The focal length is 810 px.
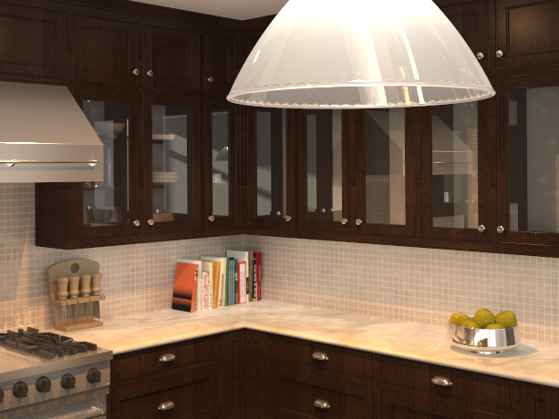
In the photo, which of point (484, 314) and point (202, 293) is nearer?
point (484, 314)

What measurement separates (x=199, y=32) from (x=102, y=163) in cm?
117

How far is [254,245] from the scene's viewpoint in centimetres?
509

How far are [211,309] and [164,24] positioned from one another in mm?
1650

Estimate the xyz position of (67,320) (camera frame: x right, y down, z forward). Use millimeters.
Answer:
(-1090, 570, 4130)

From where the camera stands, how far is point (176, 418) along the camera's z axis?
3.99 meters

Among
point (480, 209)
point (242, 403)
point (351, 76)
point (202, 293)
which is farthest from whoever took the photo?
point (202, 293)

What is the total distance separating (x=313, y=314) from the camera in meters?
4.53

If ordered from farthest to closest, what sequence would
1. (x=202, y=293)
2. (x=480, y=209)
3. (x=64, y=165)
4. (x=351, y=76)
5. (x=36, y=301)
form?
(x=202, y=293), (x=36, y=301), (x=480, y=209), (x=64, y=165), (x=351, y=76)

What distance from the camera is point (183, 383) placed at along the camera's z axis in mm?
4014

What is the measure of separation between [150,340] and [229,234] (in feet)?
3.23

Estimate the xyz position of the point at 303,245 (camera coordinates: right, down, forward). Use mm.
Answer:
(139, 212, 4817)

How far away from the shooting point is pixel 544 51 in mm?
3471

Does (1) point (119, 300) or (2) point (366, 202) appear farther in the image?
(1) point (119, 300)

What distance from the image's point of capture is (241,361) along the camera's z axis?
14.1 ft

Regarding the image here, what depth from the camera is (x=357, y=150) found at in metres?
4.16

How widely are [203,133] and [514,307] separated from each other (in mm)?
1857

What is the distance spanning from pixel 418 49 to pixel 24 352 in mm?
3114

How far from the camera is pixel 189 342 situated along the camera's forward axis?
159 inches

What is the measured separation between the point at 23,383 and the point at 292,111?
204 centimetres

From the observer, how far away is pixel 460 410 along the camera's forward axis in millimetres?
3480

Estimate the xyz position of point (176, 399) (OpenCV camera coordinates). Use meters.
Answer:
(-0.51, 0.93, 3.99)

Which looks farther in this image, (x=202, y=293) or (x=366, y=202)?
(x=202, y=293)
